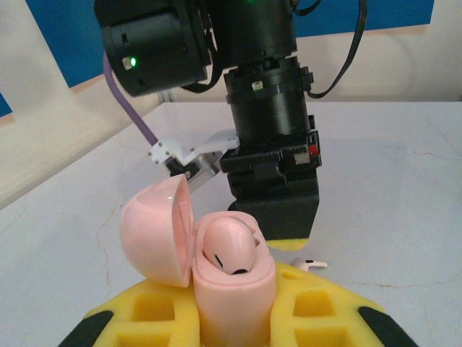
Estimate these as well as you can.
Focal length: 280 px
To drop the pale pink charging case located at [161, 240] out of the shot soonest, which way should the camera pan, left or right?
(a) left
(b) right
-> b
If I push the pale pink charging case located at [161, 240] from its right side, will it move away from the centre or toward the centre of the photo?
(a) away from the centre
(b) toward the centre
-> a
